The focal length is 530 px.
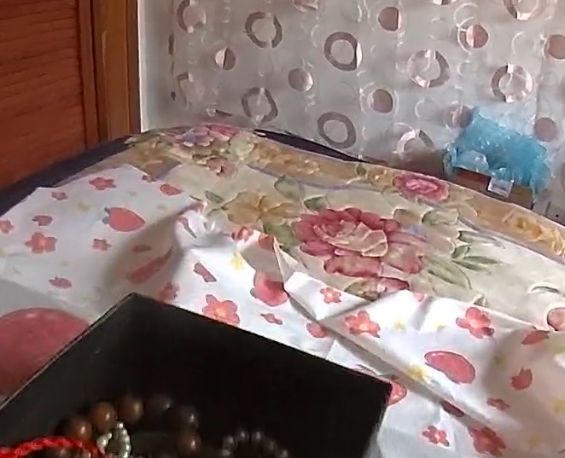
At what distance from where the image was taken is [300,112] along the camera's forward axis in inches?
82.84

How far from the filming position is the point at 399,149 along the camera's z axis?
2.018m

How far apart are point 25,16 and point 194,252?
2.355 ft

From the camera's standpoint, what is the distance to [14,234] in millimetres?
788

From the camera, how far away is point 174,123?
2.319 m

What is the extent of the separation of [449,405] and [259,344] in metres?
0.506

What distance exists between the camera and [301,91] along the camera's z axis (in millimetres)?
2064

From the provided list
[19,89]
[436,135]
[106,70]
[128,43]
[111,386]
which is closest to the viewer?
[111,386]

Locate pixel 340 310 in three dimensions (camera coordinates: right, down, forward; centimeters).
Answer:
(8.9, 12.2, 80.0)

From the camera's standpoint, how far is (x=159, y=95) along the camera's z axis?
7.509 ft

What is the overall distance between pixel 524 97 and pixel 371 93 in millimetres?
577

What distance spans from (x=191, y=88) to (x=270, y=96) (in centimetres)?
35.8

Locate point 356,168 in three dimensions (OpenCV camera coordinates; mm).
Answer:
(189, -160, 1343)

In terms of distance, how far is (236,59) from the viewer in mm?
2102

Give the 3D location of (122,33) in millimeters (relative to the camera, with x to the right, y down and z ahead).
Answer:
(-638, -870, 2083)

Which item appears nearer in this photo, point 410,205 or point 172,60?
point 410,205

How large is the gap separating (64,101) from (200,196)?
43.2 cm

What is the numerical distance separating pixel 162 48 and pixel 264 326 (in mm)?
1812

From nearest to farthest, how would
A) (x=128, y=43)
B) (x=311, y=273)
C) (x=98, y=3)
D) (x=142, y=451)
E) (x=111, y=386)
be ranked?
(x=142, y=451), (x=111, y=386), (x=311, y=273), (x=98, y=3), (x=128, y=43)

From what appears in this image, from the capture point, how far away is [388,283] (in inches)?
35.54

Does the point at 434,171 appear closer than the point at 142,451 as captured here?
No

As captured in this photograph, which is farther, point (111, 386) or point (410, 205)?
point (410, 205)

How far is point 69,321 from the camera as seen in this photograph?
305mm
